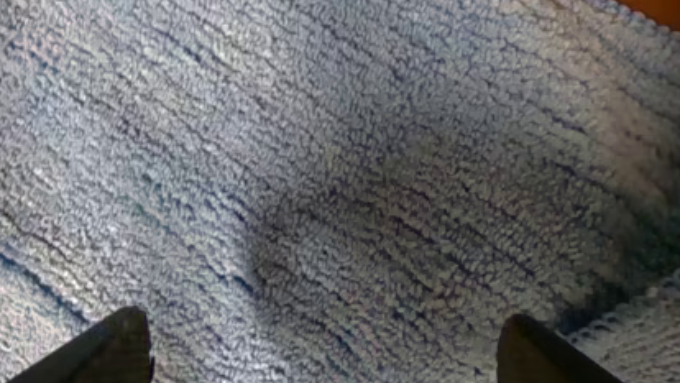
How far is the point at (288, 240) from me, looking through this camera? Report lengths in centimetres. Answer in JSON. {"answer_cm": 12.5}
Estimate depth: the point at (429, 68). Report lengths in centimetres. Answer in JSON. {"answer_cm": 11.8}
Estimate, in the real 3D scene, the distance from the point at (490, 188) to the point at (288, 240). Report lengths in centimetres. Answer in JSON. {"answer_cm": 4.7}
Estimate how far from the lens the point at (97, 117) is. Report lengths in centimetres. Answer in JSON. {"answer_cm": 12.9}
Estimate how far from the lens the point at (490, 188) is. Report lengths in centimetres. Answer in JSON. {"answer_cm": 11.9}
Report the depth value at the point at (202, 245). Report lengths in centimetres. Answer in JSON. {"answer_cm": 12.9}
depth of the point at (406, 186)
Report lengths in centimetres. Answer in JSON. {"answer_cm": 12.2}
